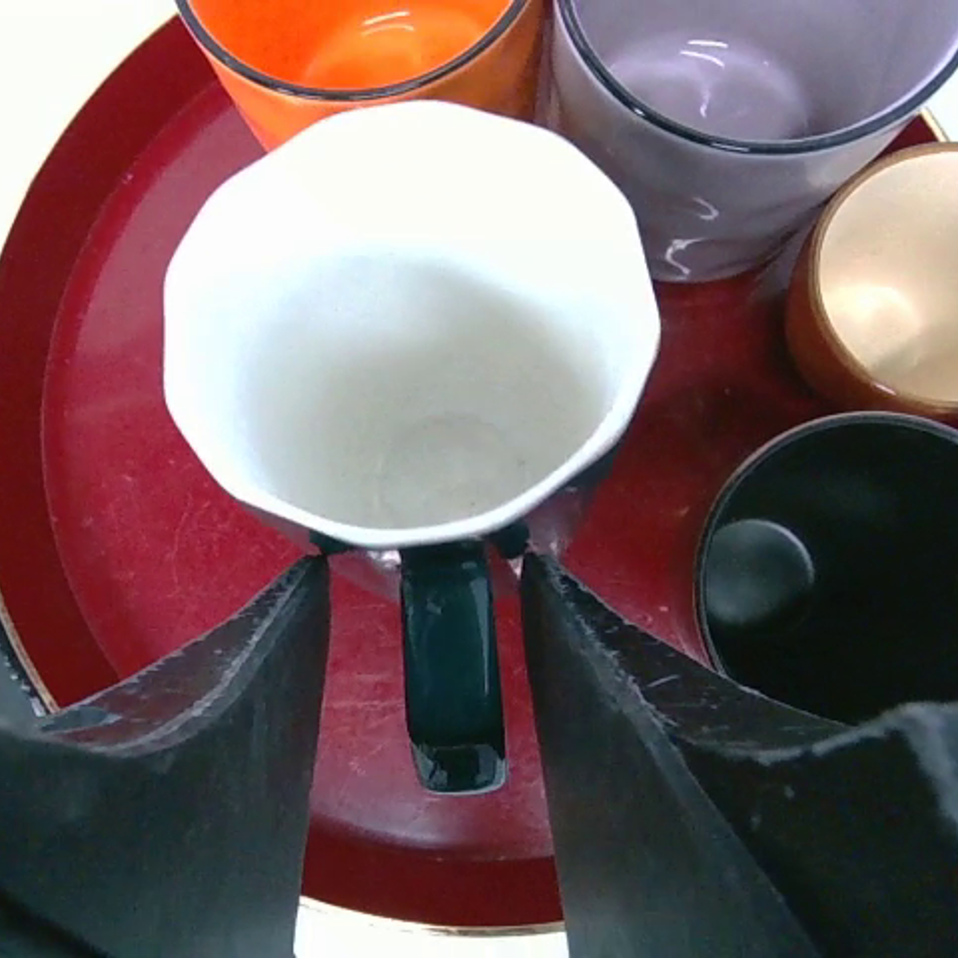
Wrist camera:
Question: How far forward of the tool tip is the dark red plate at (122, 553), along the tool axis?
Answer: 6.0cm.

Question: What's the forward offset of the orange mug at (294, 60) from the fingertips along the tool axis?
Answer: About 18.0cm, forward only.

Question: Horizontal alignment with the dark red plate requires moving which way, left or right?
Answer: Left, I think.

Question: Hey, is the hand aimed at the orange mug at (294, 60) to within about 2.2cm? True or false?
Answer: False.

Question: How far would the fingers have to move in a straight line to touch the black handle at (446, 589)?
Answer: My estimate: 2.1cm.

